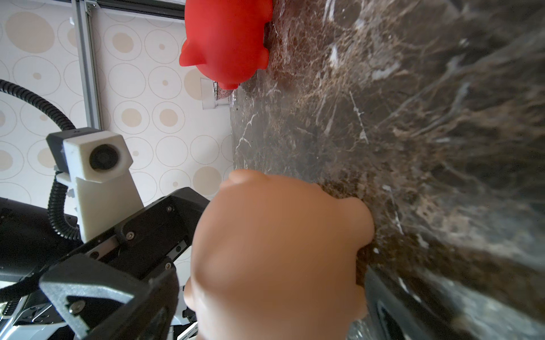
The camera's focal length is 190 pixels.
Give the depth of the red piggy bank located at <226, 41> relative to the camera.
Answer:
Roughly 22.5 cm.
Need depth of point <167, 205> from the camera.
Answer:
Roughly 19.7 cm.
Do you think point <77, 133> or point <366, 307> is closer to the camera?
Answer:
Point <366, 307>.
